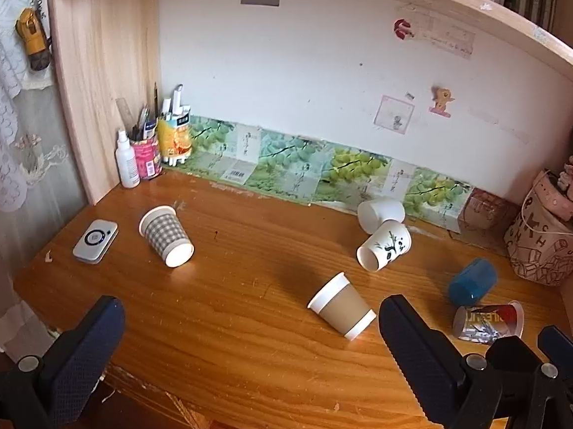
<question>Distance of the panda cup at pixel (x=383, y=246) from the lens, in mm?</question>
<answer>477 millimeters</answer>
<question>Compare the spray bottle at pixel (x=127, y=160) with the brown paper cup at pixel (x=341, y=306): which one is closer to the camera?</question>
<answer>The brown paper cup</answer>
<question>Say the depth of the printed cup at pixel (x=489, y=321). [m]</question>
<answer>0.343 meters</answer>
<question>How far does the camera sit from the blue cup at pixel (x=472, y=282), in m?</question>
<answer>0.420 meters</answer>
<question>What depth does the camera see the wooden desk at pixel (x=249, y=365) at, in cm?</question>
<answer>37.0 centimeters</answer>
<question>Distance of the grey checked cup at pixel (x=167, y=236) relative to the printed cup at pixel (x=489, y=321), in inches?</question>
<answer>21.2 inches</answer>
